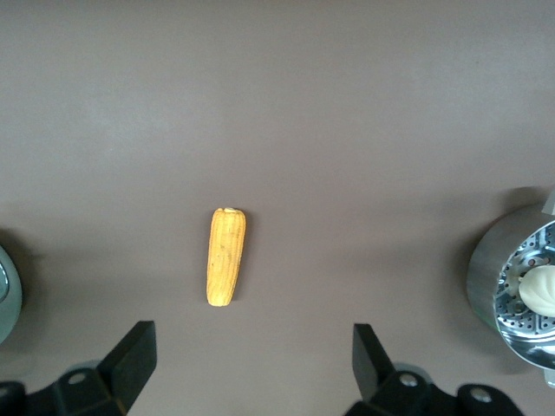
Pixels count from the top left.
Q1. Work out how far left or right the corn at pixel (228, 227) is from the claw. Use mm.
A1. 60 mm left, approximately.

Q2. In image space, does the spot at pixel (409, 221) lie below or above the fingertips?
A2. In the picture, the spot at pixel (409, 221) is above the fingertips.

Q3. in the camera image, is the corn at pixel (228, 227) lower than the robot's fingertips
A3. No.

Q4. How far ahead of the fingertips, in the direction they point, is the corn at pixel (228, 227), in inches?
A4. I'd say 12.9 in.

